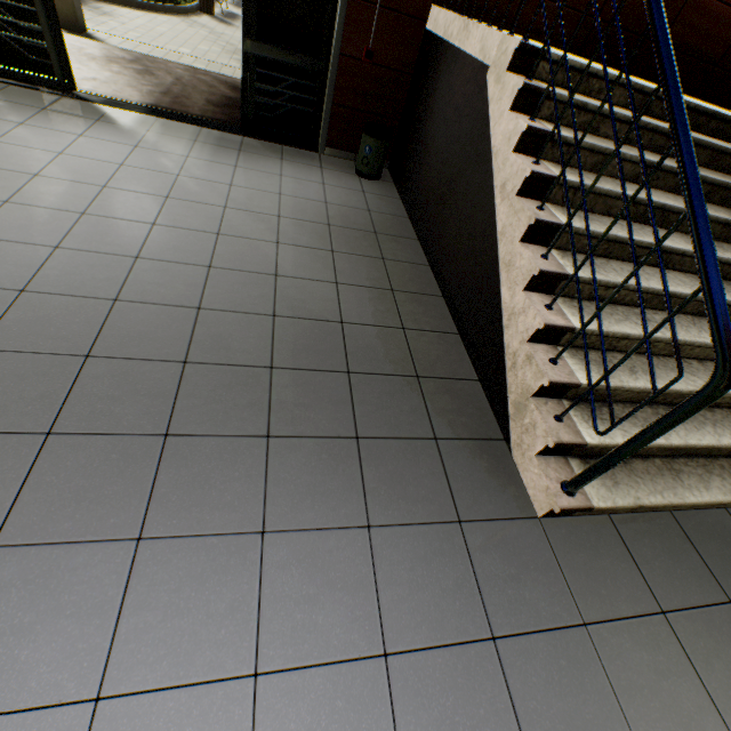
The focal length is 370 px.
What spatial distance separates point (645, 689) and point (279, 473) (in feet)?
6.28

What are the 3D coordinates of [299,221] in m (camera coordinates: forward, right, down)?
(3.67, -0.66, -1.45)

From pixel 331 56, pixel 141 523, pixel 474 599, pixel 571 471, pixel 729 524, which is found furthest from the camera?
pixel 331 56

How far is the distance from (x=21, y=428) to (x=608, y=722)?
287cm

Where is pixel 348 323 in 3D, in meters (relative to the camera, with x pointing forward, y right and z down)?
(2.79, -0.13, -0.32)

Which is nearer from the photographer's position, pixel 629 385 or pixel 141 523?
pixel 141 523

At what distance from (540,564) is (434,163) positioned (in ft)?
12.7

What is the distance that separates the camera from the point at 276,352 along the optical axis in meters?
2.42

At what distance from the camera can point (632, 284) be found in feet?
7.82

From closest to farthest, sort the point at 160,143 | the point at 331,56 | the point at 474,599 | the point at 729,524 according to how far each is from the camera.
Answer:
the point at 474,599
the point at 729,524
the point at 160,143
the point at 331,56

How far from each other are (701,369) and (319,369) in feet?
8.78

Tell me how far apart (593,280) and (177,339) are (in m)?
2.43

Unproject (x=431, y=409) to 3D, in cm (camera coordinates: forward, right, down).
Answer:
(241, 43, 29)

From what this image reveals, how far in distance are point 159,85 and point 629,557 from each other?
753 cm

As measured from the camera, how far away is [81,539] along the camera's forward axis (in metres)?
1.48

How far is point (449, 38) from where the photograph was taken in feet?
11.8

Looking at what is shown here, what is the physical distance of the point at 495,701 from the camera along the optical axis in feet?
4.78

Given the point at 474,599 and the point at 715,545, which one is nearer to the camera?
the point at 474,599

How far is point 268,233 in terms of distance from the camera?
133 inches

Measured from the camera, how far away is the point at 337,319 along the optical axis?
110 inches

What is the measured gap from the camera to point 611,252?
256cm

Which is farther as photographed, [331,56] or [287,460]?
[331,56]

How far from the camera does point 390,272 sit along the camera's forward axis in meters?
3.43
